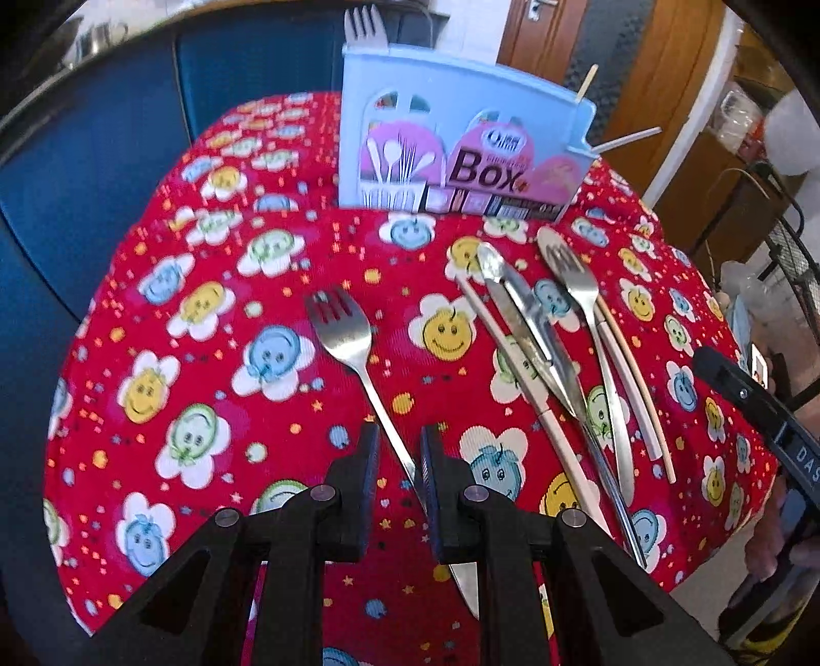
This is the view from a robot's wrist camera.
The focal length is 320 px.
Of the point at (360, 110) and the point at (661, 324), the point at (360, 110) is higher.
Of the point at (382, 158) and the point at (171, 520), the point at (382, 158) is higher.
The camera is 13 cm above the table.
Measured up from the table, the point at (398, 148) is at 5 cm.
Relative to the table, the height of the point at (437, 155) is 4 cm.
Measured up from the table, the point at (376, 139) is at 5 cm.
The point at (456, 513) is 5 cm above the table.
